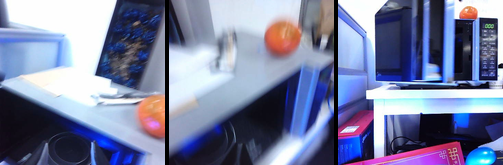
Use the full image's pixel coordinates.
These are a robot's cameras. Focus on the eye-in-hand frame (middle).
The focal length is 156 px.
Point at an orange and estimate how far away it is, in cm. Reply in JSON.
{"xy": [282, 37], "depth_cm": 30.0}
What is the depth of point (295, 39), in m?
0.306
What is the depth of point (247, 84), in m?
0.259
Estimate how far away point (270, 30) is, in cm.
31.0
